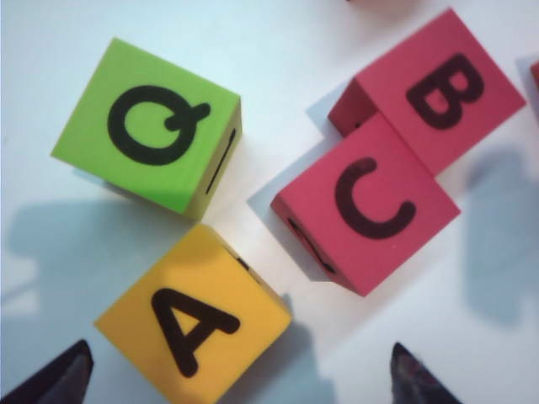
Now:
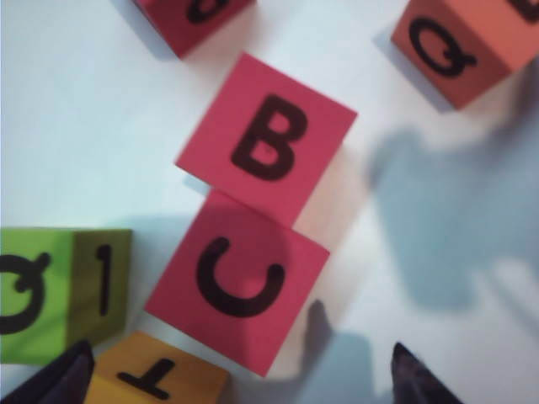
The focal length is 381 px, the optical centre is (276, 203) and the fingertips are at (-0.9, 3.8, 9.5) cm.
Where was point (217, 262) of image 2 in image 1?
[360, 178]
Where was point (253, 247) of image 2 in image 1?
[395, 180]
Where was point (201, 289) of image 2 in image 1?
[336, 197]
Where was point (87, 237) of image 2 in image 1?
[238, 112]
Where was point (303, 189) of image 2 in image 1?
[459, 147]
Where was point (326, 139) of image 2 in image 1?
[492, 113]
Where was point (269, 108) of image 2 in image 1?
[455, 65]
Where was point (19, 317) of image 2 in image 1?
[159, 153]
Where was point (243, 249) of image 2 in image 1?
[386, 178]
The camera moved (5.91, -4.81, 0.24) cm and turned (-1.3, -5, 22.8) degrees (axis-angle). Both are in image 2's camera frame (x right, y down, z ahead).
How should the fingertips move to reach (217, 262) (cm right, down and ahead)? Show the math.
Match in image 1: (360, 178)
Lens distortion: small
Corrected for the turn = (360, 178) rotated by (1.3, 5, -22.8) degrees = (376, 131)
Parallax in x = 376 − 217 = 159 px
Pixels from centre = 376 − 276 = 100 px
Depth = (focal length × move right − pixels from centre × move ahead) / parallax = (381 × 5.91 − 100 × 0.24) / 159 = (2251.71 − 24) / 159 = 2227.71 / 159 = 14.0 cm
Right of the camera = (x − centre x) × depth / focal length = (217 − 276) × 14.0 / 381 = -2.2 cm
Down from the camera = (y − centre y) × depth / focal length = (262 − 203) × 14.0 / 381 = 2.2 cm
From the fingertips = (right, down, depth) − fingertips = (-2.2, 2.2, 14.0) − (-0.9, 3.8, 9.5) = (-1.3, -1.6, 4.5) cm
Between the fingers? no
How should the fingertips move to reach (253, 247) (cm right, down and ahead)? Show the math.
Match in image 1: (395, 180)
Lens distortion: small
Corrected for the turn = (395, 180) rotated by (1.3, 5, -22.8) degrees = (411, 118)
Parallax in x = 411 − 253 = 158 px
Pixels from centre = 411 − 276 = 135 px
Depth = (focal length × move right − pixels from centre × move ahead) / parallax = (381 × 5.91 − 135 × 0.24) / 158 = (2251.71 − 32.4) / 158 = 2219.31 / 158 = 14.0 cm
Right of the camera = (x − centre x) × depth / focal length = (253 − 276) × 14.0 / 381 = -0.8 cm
Down from the camera = (y − centre y) × depth / focal length = (247 − 203) × 14.0 / 381 = 1.6 cm
From the fingertips = (right, down, depth) − fingertips = (-0.8, 1.6, 14.0) − (-0.9, 3.8, 9.5) = (0.1, -2.2, 4.5) cm
Between the fingers? no
